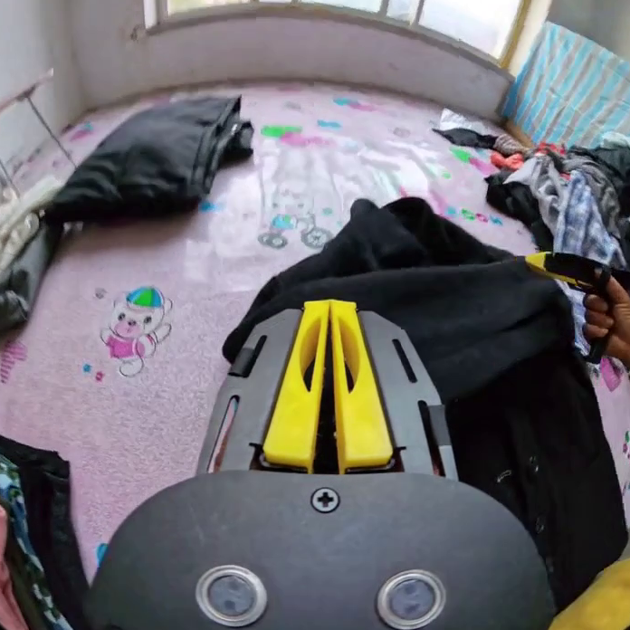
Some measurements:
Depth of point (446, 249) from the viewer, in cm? It's 34.4 cm away.
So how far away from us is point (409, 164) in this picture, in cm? About 56.0 cm from the camera.
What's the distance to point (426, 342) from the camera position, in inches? It's 8.4 in away.
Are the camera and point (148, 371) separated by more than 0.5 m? no
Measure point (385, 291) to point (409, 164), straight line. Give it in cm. About 52.0 cm.
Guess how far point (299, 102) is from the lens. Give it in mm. 765 mm.
